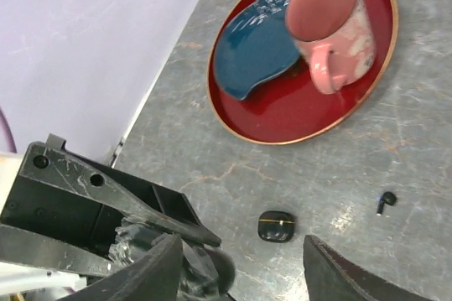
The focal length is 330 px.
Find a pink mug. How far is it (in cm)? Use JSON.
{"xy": [329, 28], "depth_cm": 35.4}
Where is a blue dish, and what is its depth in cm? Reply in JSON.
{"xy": [254, 51], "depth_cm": 52.0}
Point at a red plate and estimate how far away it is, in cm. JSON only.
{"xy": [284, 111], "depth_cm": 49.9}
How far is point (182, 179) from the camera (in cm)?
58.6
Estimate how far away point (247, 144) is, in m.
0.528
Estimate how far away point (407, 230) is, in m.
0.390
